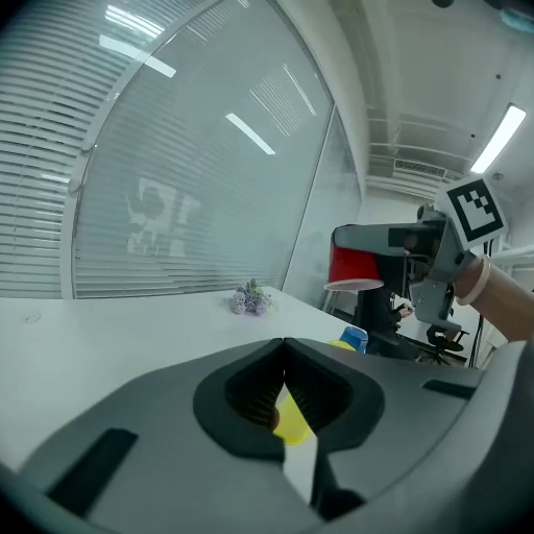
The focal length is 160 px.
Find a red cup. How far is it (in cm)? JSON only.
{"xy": [358, 260], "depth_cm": 15.9}
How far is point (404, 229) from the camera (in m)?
0.129
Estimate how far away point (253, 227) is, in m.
0.736
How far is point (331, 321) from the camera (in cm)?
68.2
